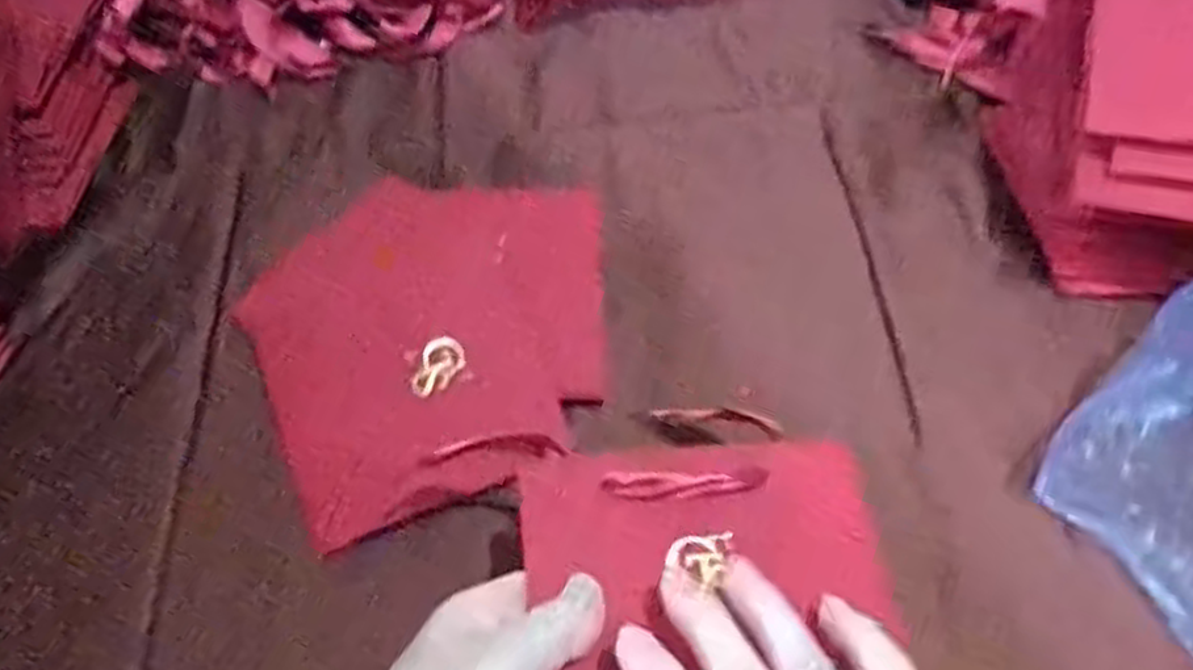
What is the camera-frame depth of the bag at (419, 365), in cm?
52.8
